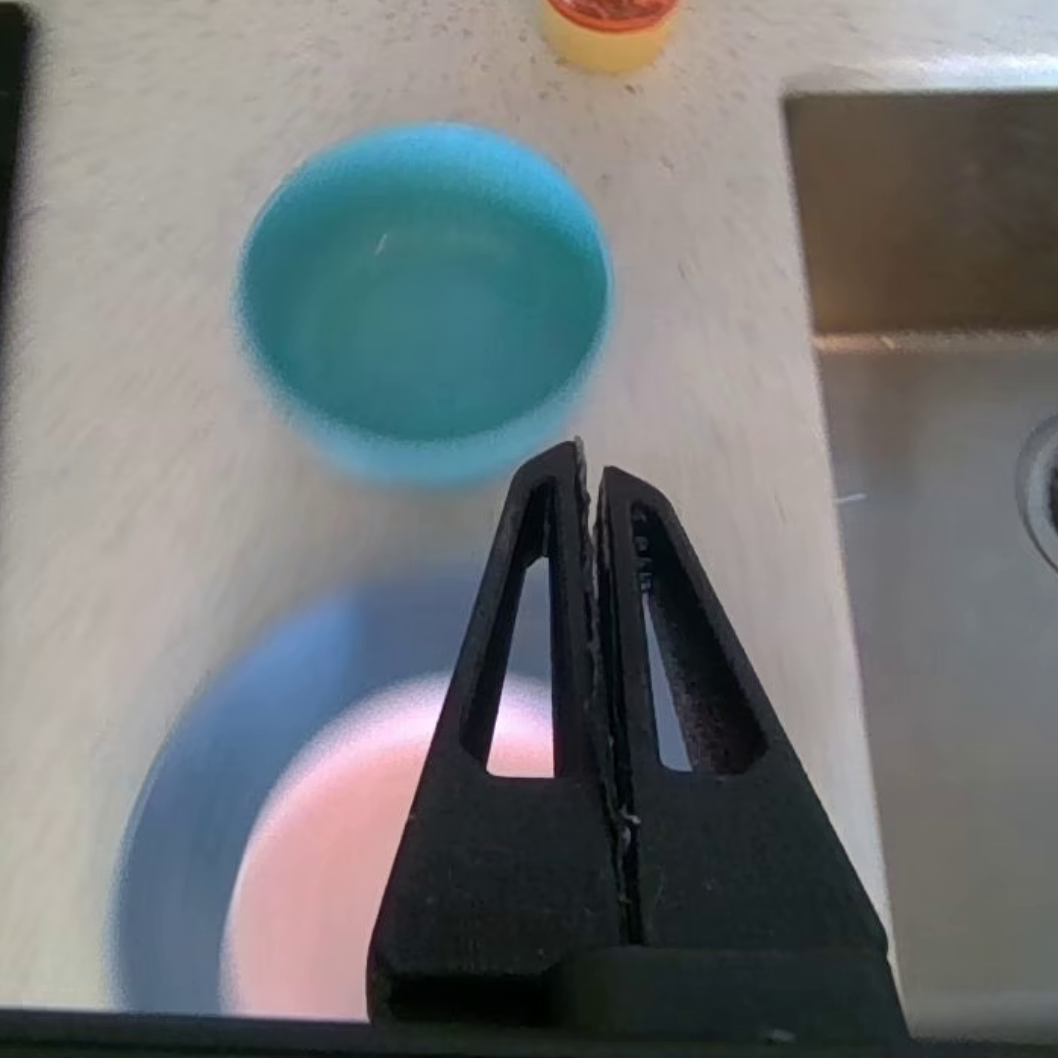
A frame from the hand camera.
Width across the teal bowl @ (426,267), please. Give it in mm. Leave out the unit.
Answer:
103
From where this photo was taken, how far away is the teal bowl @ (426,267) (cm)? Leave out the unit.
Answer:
31.2
